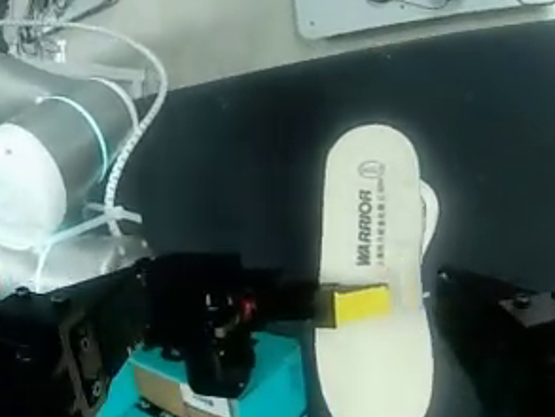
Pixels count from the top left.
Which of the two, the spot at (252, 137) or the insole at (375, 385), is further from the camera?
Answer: The spot at (252, 137)
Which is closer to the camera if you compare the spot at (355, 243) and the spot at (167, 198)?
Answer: The spot at (355, 243)
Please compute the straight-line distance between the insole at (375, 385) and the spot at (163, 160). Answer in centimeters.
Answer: 46 centimetres
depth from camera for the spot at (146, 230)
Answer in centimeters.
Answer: 65 centimetres
